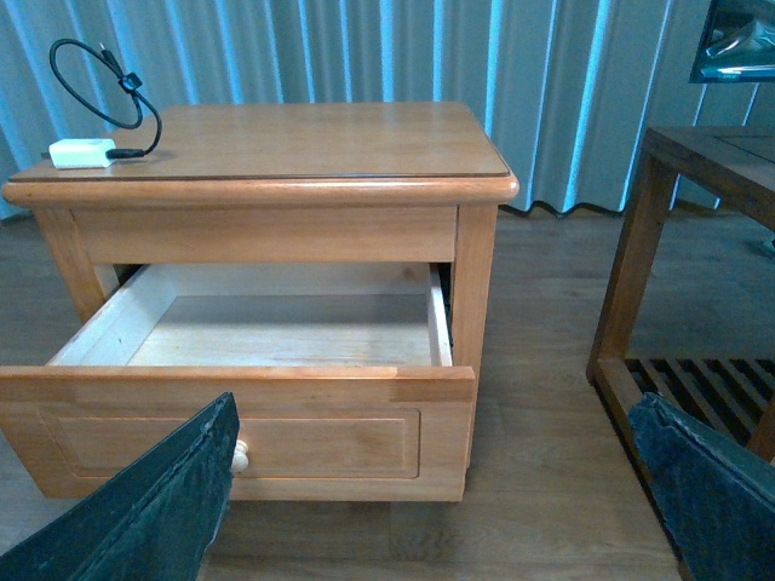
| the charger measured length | 52 mm |
